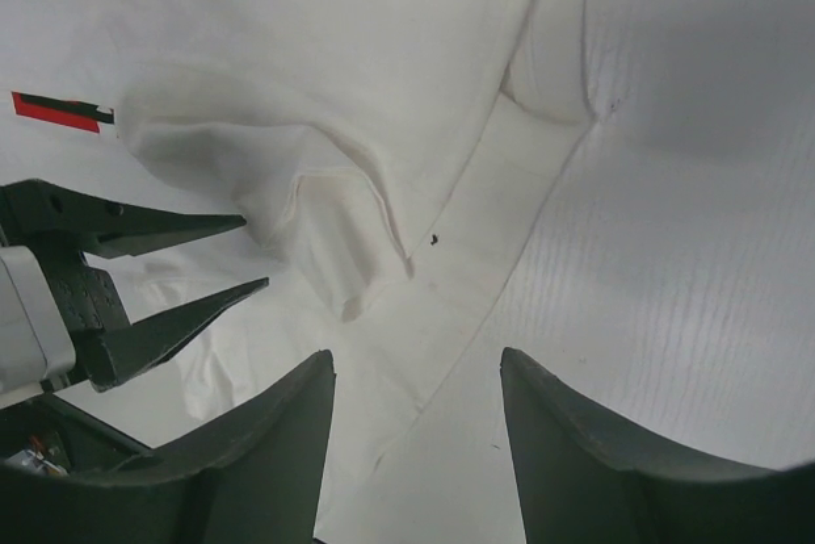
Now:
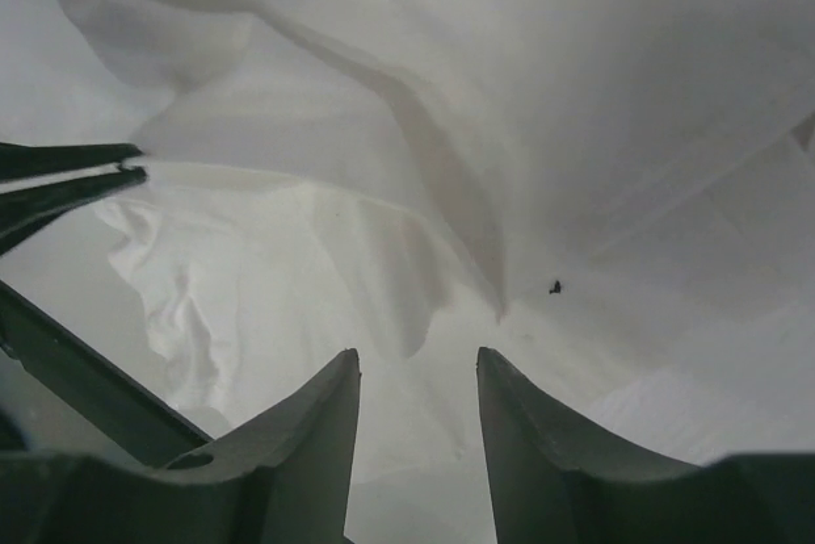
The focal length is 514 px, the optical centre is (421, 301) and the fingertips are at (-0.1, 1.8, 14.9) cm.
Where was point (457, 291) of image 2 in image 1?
[380, 261]
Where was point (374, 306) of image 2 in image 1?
[331, 295]
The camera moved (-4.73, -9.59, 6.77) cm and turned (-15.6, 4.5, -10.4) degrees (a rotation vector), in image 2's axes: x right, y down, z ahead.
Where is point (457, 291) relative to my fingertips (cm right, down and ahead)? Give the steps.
Same point in image 1: (380, 261)
Lens distortion: small
With the camera's turn undone = (380, 261) rotated by (15.6, -4.5, 10.4) degrees = (357, 102)
Disparity in y = 102 - 291 = -189 px
Pixels from centre = 102 - 301 = -199 px
Depth = (focal length · move down - pixels from centre · move ahead) / disparity = (514 · (-9.59) - (-199) · 6.77) / (-189) = (-4929.26 - (-1347.23)) / (-189) = -3582.03 / (-189) = 19.0 cm
Right of the camera = (x - centre x) · depth / focal length = (457 - 421) · 19.0 / 514 = 1.3 cm
Down from the camera = (y - centre y) · depth / focal length = (291 - 301) · 19.0 / 514 = -0.4 cm
Offset = (right, down, depth) - fingertips = (1.3, -0.4, 19.0) - (-0.1, 1.8, 14.9) = (1.4, -2.2, 4.1) cm
Would closing now pinch that exact spot? no
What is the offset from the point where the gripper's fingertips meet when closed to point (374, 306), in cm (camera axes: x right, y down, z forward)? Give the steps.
Same point in image 1: (331, 295)
Lens distortion: small
With the camera's turn undone = (331, 295) rotated by (15.6, -4.5, 10.4) degrees = (299, 129)
Disparity in y = 129 - 306 = -177 px
Pixels from centre = 129 - 301 = -172 px
Depth = (focal length · move down - pixels from centre · move ahead) / disparity = (514 · (-9.59) - (-172) · 6.77) / (-177) = (-4929.26 - (-1164.44)) / (-177) = -3764.82 / (-177) = 21.3 cm
Right of the camera = (x - centre x) · depth / focal length = (374 - 421) · 21.3 / 514 = -1.9 cm
Down from the camera = (y - centre y) · depth / focal length = (306 - 301) · 21.3 / 514 = 0.2 cm
Offset = (right, down, depth) - fingertips = (-1.9, 0.2, 21.3) - (-0.1, 1.8, 14.9) = (-1.8, -1.6, 6.4) cm
Would closing now pinch that exact spot? no
